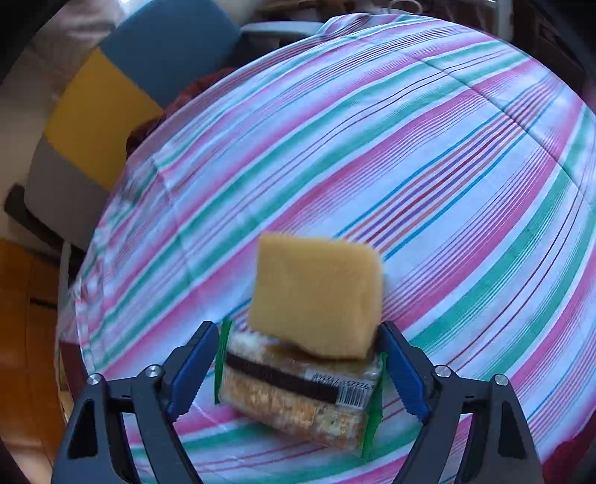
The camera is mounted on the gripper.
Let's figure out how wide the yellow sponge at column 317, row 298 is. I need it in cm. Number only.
6.5
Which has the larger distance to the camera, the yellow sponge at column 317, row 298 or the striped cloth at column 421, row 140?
striped cloth
